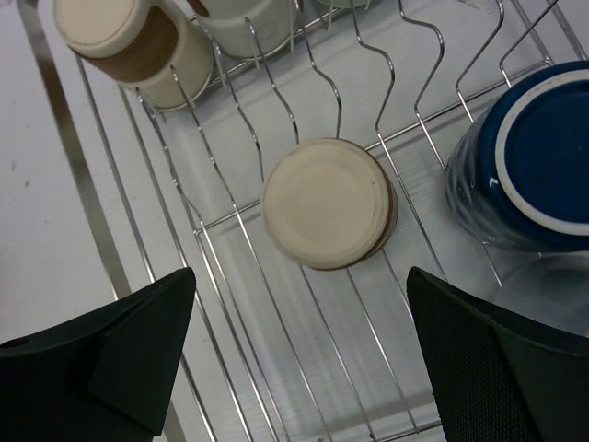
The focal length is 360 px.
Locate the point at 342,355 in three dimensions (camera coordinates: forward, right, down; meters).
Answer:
(0.281, 0.032, 0.100)

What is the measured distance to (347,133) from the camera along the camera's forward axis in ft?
0.941

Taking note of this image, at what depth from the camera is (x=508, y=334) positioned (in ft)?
0.261

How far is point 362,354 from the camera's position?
0.277 m

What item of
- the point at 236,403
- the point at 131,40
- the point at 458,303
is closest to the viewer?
the point at 458,303

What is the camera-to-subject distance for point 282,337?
295mm

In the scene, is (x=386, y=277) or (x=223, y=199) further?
(x=223, y=199)

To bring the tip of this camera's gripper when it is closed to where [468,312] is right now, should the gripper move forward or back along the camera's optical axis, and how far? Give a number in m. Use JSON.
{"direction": "back", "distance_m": 0.055}

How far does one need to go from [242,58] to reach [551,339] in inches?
10.80

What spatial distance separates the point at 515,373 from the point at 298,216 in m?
0.119

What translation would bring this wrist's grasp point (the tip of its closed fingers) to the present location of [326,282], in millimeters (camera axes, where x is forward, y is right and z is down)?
(137, 21, 26)

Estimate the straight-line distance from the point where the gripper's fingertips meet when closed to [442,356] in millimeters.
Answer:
63

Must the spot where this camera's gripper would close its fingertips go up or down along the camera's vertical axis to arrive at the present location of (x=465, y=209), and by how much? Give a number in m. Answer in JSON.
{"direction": "up", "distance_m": 0.027}

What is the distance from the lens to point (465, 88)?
0.267 meters

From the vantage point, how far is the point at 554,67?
0.153m

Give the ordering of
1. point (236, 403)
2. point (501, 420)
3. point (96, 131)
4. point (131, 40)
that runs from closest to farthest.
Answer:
1. point (501, 420)
2. point (131, 40)
3. point (236, 403)
4. point (96, 131)

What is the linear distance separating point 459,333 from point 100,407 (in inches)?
3.61

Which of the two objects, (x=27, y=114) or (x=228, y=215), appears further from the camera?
(x=27, y=114)

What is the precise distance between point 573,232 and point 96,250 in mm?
367

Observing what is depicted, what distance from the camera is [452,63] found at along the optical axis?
0.884 ft

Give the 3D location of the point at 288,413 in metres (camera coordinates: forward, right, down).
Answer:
(0.291, -0.011, 0.151)

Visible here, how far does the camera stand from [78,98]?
1.173 feet

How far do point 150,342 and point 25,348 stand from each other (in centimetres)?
4.3

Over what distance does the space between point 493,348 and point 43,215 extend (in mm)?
416

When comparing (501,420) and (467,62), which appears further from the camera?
(467,62)

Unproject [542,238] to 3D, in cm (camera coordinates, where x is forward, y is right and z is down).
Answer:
(15.3, 10.3, 0.5)

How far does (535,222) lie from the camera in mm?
150
